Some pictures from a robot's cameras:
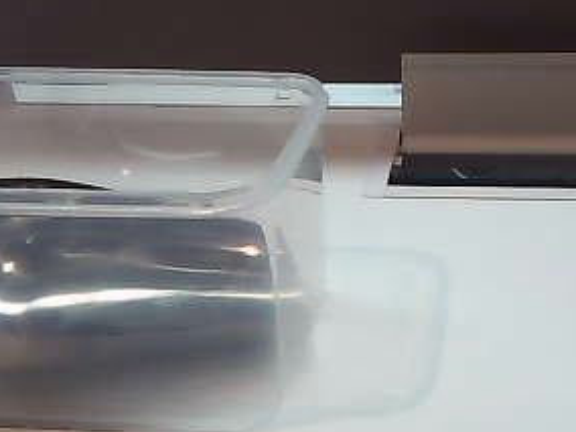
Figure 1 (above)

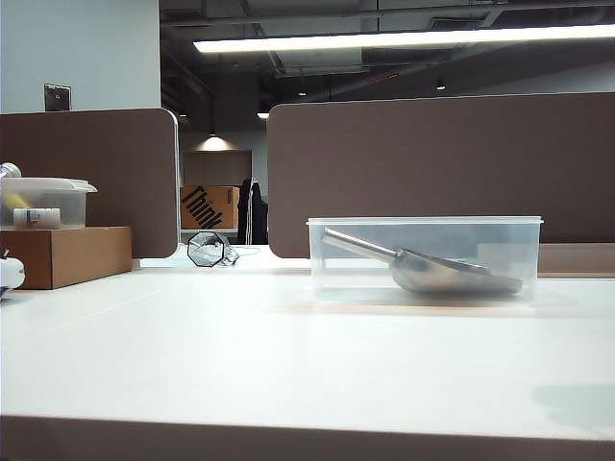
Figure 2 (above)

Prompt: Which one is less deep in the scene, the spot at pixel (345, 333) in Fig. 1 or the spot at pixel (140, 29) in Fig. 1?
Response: spot at pixel (345, 333) in Fig. 1

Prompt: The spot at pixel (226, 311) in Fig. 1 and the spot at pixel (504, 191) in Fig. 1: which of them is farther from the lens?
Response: spot at pixel (504, 191) in Fig. 1

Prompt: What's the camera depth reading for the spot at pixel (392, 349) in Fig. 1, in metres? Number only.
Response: 0.401

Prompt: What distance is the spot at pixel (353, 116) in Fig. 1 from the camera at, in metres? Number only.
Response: 0.677

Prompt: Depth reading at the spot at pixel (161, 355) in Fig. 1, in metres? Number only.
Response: 0.372

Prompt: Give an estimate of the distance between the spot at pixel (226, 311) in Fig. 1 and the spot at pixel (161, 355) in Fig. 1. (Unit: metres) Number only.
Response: 0.033

